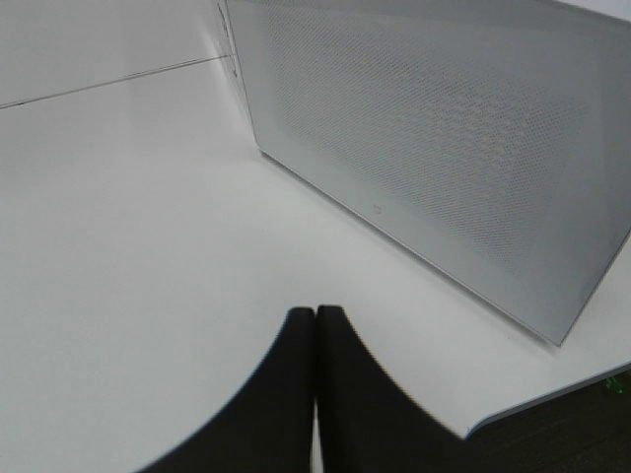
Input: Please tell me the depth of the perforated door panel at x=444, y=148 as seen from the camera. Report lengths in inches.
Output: Maybe 12.5 in.
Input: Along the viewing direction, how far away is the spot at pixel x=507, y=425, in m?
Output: Close to 0.342 m.
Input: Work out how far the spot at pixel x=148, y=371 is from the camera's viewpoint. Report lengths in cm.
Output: It's roughly 37.6 cm from the lens.
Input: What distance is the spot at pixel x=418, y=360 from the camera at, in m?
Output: Approximately 0.365 m.
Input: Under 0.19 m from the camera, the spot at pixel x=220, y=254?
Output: No
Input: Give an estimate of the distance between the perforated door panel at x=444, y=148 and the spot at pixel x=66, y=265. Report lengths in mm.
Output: Looks like 355 mm.
